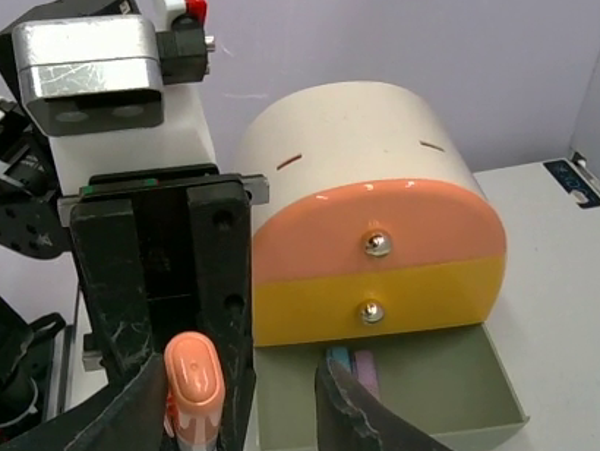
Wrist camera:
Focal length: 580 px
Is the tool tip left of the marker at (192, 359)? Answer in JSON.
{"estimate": false}
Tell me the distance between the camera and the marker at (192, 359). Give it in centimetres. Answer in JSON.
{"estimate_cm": 15.1}
